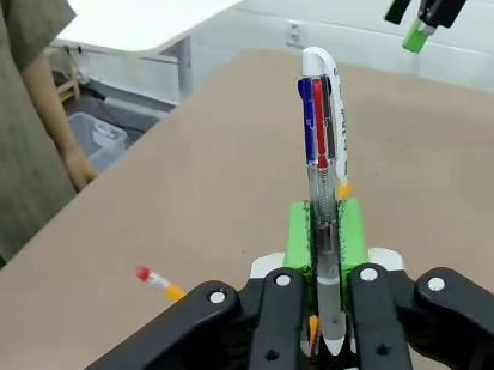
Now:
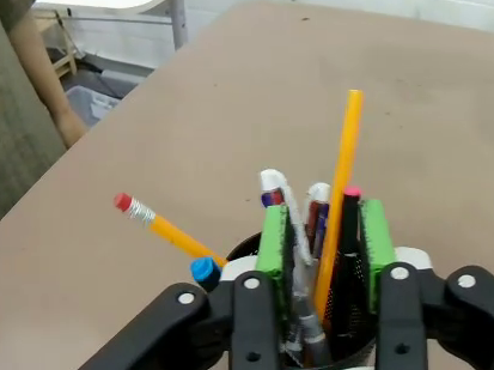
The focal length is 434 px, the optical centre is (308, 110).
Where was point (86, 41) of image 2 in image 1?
[91, 67]
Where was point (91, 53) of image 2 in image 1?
[95, 79]
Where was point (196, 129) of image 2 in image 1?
[197, 182]
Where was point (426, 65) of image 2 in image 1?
[415, 125]
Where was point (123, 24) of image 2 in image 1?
[128, 54]
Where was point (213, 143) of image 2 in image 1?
[212, 196]
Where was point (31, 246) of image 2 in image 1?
[43, 282]
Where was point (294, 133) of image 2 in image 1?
[287, 190]
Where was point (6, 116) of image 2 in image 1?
[18, 153]
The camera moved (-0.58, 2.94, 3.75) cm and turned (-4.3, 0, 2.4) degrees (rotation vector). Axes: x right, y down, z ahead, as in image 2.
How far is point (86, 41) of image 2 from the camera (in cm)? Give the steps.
Same point in image 1: (91, 67)
Lens distortion: too large to triangulate
Estimated depth ~ 227.0 cm
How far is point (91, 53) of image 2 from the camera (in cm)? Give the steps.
Same point in image 1: (95, 79)
Lens distortion: too large to triangulate
Estimated depth ~ 229.6 cm
